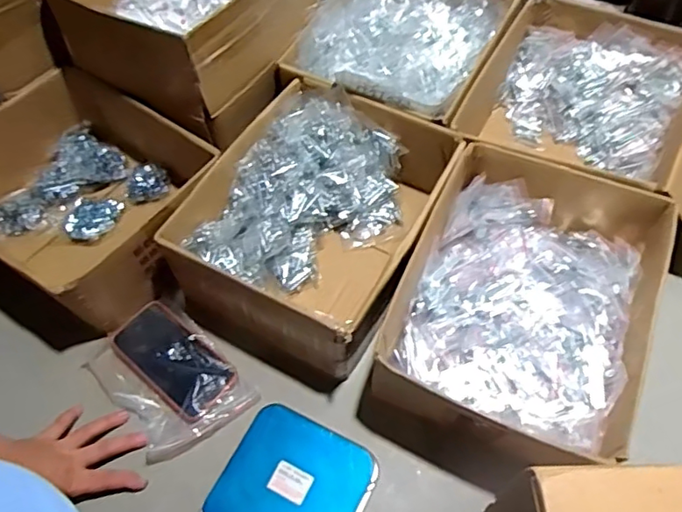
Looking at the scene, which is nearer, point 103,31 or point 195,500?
point 195,500

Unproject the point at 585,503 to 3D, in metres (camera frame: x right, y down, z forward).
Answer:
(0.139, 0.141, 0.326)

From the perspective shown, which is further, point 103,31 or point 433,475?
point 103,31

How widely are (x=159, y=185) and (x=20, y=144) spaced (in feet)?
0.695

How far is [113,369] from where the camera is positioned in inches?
28.01

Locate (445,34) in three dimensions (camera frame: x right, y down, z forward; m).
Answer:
(0.162, -0.343, 0.887)

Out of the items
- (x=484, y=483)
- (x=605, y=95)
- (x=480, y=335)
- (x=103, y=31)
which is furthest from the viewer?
(x=605, y=95)

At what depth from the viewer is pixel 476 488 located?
0.592 m

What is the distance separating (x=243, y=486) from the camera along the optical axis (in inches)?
23.13

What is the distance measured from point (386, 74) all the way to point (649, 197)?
1.269 ft

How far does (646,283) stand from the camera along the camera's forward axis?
24.48 inches

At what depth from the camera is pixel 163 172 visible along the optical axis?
2.742 ft

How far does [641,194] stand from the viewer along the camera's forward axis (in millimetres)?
648

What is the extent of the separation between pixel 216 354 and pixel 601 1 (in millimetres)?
776

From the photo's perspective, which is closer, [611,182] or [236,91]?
[611,182]

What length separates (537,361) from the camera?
62.1 cm

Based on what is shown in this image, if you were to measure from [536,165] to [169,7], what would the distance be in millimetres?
603

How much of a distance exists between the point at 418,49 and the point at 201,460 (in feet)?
2.132

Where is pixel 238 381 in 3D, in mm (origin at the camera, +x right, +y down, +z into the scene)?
(-120, 148, 673)

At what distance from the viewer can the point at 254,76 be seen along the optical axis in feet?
2.583

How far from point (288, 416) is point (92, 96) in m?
0.580

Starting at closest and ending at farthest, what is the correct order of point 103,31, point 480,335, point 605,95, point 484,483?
point 484,483, point 480,335, point 103,31, point 605,95

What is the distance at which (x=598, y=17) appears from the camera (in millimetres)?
838
